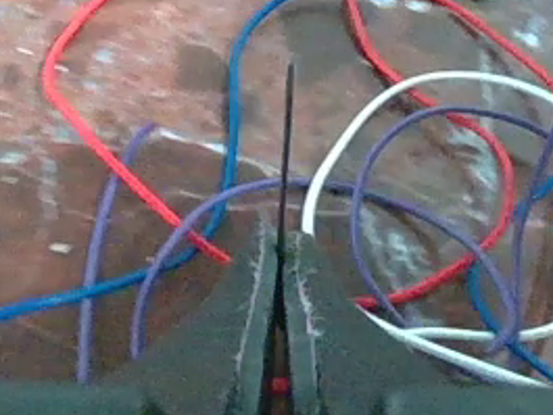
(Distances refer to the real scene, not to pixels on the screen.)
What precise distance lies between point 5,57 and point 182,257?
59 millimetres

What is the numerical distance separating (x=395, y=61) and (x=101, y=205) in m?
0.079

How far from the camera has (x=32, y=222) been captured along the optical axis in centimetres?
15.7

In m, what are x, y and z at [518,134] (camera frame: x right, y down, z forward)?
(0.058, -0.018, 0.193)

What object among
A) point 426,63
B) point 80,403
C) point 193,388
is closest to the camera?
point 80,403

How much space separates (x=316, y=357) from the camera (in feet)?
0.294

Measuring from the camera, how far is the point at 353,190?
17.5cm

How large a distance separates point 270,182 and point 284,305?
0.209 feet

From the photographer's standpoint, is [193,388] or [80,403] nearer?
[80,403]

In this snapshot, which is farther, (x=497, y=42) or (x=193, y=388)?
(x=497, y=42)

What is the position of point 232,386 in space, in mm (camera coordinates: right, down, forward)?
(-4, 17, 81)

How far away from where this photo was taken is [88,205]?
0.529 feet

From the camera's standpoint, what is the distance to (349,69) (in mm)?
191

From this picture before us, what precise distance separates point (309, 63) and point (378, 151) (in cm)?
2.7

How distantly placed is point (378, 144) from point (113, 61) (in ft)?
0.202

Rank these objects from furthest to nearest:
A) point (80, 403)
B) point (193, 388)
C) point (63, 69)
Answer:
point (63, 69)
point (193, 388)
point (80, 403)

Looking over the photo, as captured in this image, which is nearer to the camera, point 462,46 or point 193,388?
point 193,388

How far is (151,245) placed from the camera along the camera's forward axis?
0.526ft

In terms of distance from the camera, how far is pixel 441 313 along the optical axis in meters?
0.167

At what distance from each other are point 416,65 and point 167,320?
0.088 metres

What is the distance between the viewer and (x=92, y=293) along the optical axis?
153 mm

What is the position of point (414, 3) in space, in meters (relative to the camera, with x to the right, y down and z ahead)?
(0.035, -0.052, 0.205)

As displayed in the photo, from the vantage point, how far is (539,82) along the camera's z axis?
0.202 meters
